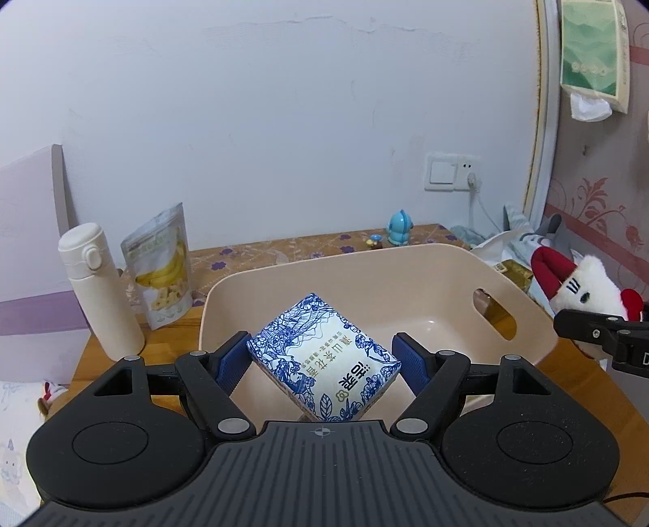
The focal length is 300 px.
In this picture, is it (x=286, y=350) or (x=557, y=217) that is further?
(x=557, y=217)

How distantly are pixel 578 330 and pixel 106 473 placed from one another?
0.230 m

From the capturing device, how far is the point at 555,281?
186mm

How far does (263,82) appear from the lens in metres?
0.476

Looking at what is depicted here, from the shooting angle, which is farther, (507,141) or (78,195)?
(507,141)

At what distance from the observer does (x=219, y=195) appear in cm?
56.3

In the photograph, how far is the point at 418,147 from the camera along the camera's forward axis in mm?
614

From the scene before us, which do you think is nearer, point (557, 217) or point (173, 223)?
point (173, 223)

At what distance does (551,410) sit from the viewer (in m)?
0.054

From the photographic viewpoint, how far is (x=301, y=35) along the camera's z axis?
0.443 metres

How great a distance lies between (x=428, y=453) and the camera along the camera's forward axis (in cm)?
5.0

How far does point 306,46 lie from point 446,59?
31.6 centimetres

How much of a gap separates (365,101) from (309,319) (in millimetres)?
540

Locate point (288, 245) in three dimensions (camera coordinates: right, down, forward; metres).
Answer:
(-0.070, -0.042, 0.613)

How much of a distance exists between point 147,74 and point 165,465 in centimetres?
60.6

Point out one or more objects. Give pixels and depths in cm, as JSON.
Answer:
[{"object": "white flask", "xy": [99, 291], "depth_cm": 27.8}, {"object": "banana chip bag", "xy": [164, 265], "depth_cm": 37.7}, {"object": "small blue figurine", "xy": [400, 226], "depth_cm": 59.0}, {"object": "blue-and-white tissue pack", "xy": [325, 359], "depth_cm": 13.0}, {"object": "beige tub", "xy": [527, 320], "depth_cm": 24.9}]

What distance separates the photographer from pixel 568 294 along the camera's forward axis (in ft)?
0.520

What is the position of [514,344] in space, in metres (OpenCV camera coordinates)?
(0.202, 0.082, 0.264)
